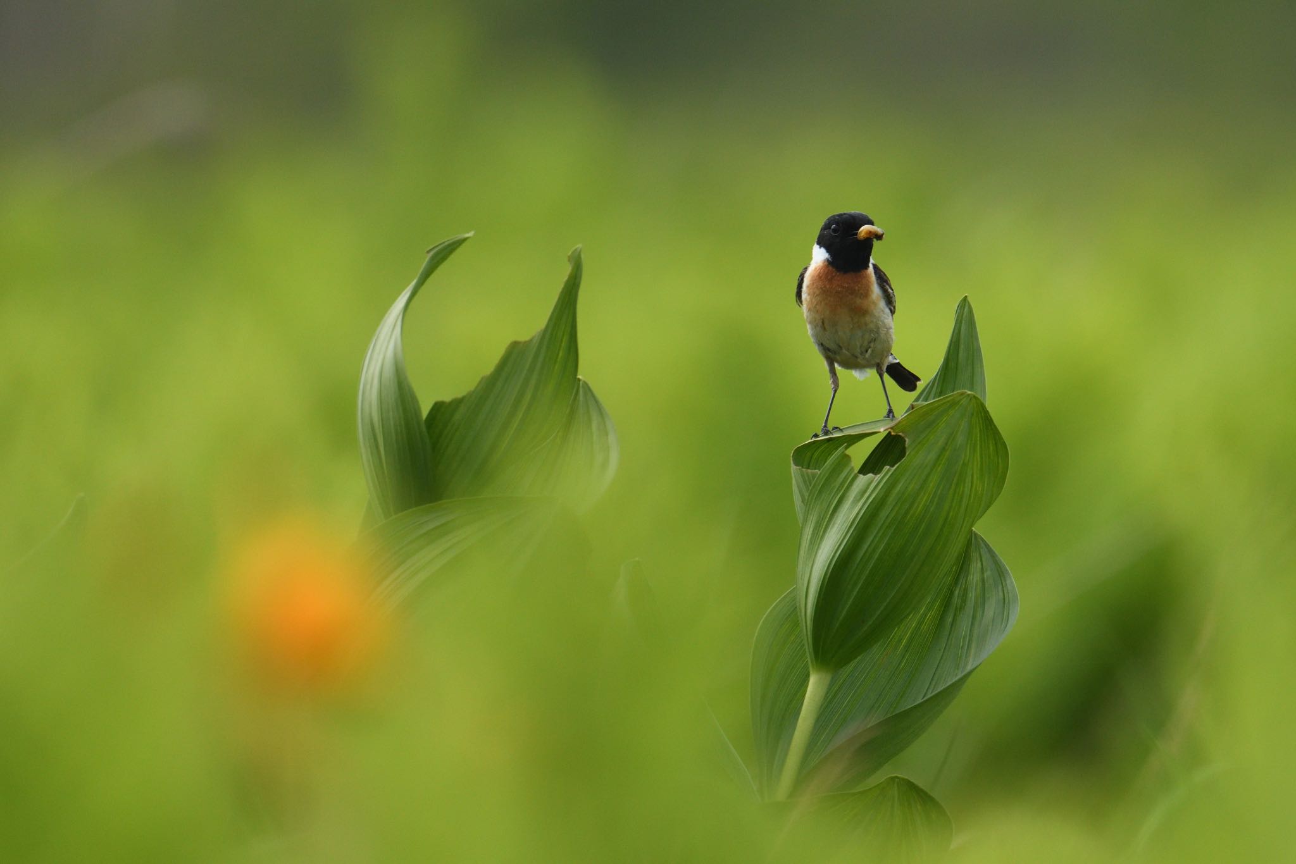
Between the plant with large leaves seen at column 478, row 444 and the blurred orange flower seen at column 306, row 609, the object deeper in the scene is the plant with large leaves.
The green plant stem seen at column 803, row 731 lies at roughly 878 mm from the camera.
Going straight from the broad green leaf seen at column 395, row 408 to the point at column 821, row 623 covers 264 mm.
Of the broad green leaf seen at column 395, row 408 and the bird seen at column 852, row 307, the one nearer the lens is the broad green leaf.
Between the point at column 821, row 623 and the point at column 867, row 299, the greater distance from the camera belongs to the point at column 867, row 299.
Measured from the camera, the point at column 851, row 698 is 899 mm away.
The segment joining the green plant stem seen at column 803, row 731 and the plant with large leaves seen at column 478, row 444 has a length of 246 mm.
